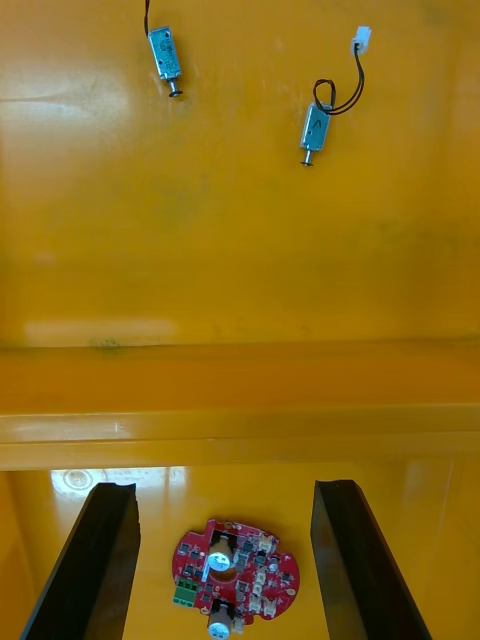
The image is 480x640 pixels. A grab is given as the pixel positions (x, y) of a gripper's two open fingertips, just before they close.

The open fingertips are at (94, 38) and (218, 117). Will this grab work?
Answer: No

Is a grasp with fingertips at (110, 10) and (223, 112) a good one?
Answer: Yes

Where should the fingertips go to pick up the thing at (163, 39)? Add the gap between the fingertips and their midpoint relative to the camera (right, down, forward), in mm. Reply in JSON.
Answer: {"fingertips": [[137, 76], [202, 56]], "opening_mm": 33, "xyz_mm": [-29, -117, 187]}

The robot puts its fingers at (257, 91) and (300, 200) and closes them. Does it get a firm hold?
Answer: No

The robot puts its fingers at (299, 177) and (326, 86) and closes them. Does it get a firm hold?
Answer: No

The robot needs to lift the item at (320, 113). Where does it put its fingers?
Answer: [[280, 125], [342, 141]]

